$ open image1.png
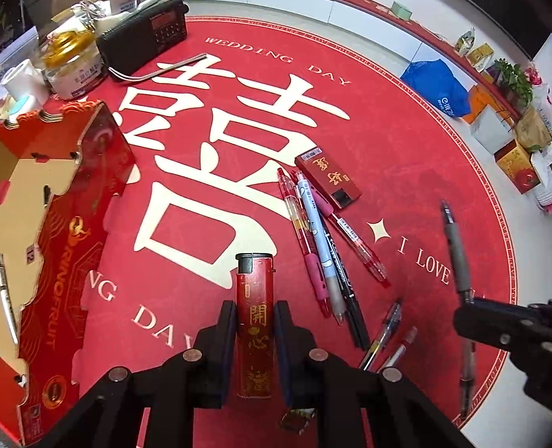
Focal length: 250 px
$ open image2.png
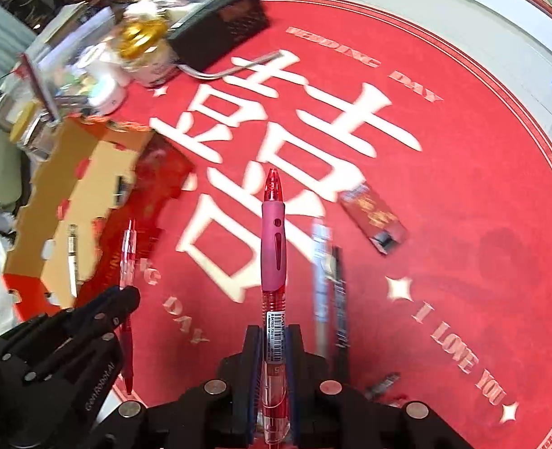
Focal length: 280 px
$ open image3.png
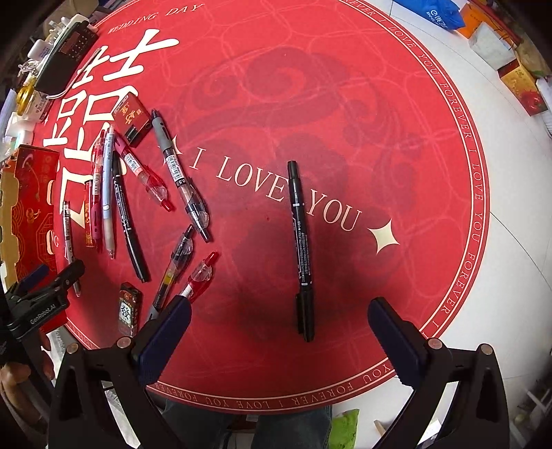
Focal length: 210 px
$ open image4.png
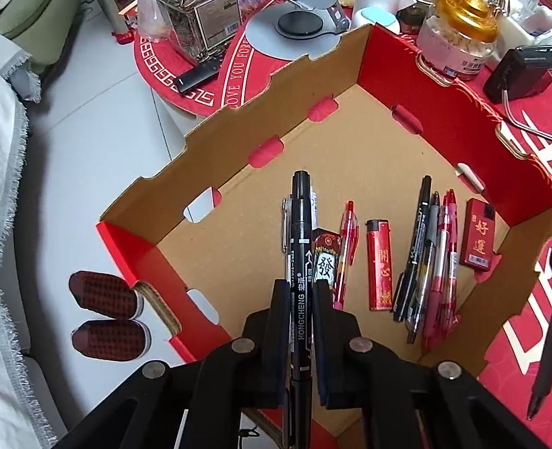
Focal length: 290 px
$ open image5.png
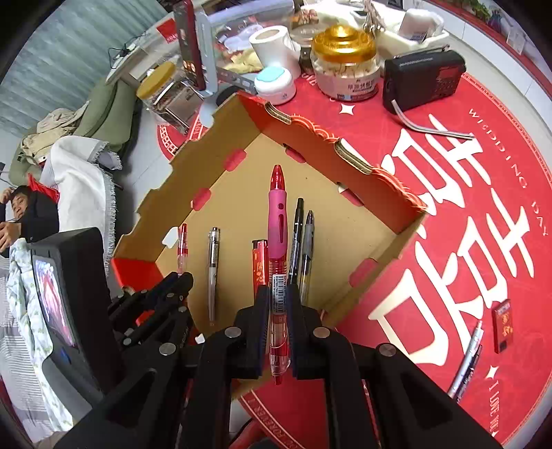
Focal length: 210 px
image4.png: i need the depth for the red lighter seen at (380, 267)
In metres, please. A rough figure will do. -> 0.23 m
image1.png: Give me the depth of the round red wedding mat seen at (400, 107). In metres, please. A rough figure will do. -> 0.32 m
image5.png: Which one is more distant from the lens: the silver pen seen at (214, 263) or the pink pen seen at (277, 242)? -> the silver pen
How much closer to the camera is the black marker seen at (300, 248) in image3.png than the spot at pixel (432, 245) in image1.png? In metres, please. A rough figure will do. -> 0.09 m
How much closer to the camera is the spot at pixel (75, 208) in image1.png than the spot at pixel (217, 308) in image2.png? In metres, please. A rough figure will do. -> 0.13 m
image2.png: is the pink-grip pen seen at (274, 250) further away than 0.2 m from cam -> nope
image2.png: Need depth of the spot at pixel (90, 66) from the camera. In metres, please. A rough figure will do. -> 0.36 m
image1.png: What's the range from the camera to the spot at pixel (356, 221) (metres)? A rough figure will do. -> 0.23 m
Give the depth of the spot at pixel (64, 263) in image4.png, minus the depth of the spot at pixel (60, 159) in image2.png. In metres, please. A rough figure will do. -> 0.37 m
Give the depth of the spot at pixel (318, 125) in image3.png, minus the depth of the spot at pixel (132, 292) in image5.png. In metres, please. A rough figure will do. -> -0.08 m
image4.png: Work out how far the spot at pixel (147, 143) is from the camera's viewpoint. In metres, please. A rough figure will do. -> 0.82 m
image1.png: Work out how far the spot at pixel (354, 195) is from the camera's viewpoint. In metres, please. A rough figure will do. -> 0.23 m
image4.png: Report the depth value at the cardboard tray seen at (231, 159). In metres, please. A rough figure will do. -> 0.25 m
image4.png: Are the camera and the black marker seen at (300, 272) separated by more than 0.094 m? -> yep
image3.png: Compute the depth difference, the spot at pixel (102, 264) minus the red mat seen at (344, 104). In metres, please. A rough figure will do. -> 0.04 m
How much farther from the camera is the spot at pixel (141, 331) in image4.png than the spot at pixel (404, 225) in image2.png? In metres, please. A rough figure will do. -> 0.39 m
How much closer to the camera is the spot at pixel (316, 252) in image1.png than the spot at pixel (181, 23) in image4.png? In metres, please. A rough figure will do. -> 0.14 m
